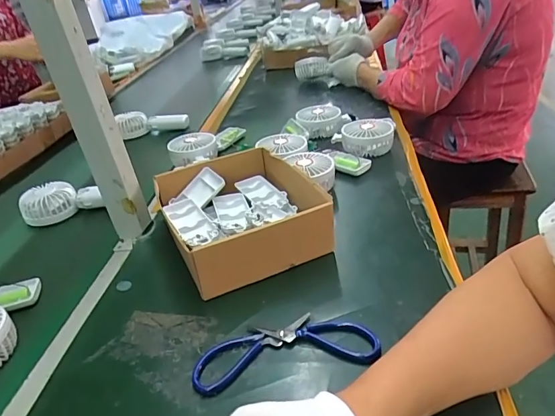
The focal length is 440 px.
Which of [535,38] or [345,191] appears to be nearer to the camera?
[345,191]

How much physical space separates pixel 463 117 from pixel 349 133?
0.315 metres

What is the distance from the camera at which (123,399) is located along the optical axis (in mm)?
382

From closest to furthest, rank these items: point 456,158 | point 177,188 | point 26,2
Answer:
point 26,2 < point 177,188 < point 456,158

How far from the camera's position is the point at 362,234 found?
561 mm

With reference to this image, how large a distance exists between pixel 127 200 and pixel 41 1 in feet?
0.798

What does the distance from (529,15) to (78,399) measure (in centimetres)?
92.4

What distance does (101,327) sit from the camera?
1.490 feet

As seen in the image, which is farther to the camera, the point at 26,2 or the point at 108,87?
the point at 108,87

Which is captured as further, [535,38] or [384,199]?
[535,38]

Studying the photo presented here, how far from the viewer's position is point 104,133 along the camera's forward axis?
20.72 inches

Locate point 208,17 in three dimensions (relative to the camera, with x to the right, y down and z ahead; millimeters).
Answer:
(-375, -1036, 2362)

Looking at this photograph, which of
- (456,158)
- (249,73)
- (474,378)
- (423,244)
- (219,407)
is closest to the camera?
(474,378)

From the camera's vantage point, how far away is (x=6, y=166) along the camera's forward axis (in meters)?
0.857

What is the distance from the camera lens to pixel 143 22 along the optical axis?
2.065 meters

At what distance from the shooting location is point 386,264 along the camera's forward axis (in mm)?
508

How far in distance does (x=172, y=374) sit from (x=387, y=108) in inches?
29.06

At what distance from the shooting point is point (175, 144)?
0.769 meters

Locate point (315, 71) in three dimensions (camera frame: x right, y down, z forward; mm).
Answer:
(100, -362, 1154)

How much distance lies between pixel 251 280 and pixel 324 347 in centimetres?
12.3

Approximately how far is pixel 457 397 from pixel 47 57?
51.5 centimetres

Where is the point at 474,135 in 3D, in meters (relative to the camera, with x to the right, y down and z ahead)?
(0.415, -0.153, 0.916)

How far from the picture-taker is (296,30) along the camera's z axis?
1.377 metres
